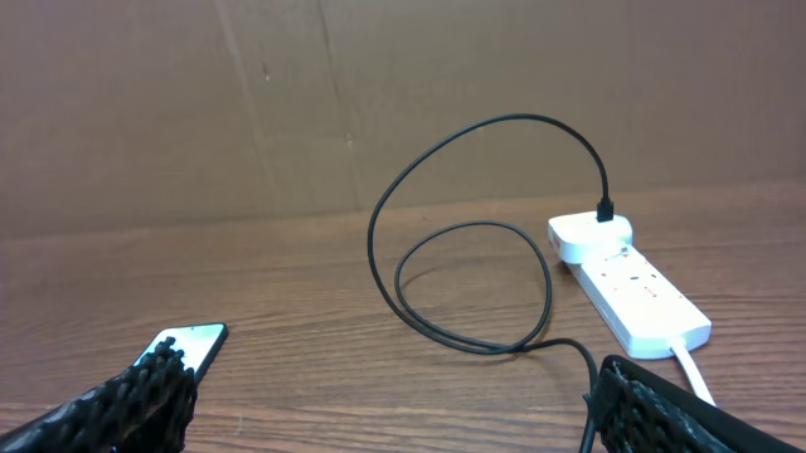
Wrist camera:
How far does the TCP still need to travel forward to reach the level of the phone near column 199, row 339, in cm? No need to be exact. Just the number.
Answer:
24
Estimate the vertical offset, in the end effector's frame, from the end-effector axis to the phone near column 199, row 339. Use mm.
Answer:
down by 197
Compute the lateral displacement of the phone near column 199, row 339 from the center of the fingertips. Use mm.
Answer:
left by 198
